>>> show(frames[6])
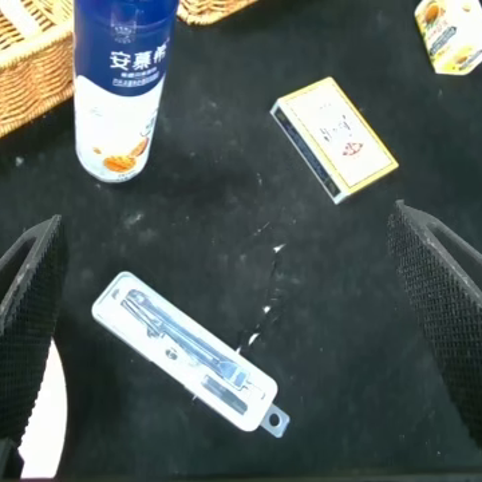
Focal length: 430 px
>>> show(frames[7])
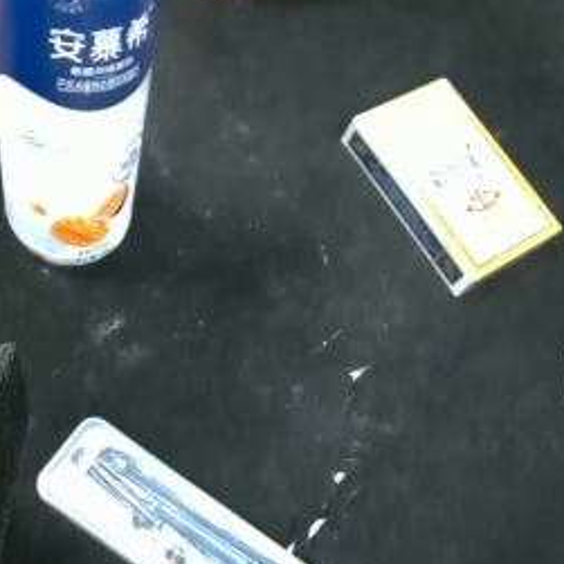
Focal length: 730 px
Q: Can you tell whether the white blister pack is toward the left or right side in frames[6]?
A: left
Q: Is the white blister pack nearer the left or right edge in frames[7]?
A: left
